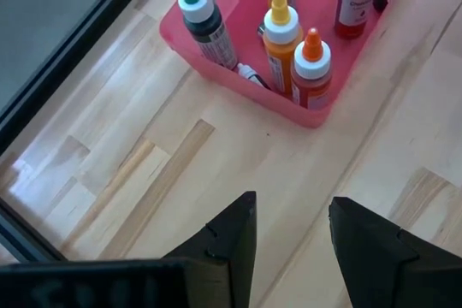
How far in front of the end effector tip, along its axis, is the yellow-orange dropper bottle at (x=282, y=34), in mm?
135mm
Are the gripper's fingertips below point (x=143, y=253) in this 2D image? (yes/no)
no
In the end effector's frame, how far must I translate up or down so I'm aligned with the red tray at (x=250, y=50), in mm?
62mm up
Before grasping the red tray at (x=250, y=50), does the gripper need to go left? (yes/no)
yes
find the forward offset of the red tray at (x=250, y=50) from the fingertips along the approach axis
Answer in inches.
9.8in
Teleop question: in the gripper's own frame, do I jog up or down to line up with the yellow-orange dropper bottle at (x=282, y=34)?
up
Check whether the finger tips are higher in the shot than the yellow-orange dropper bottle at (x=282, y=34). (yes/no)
no
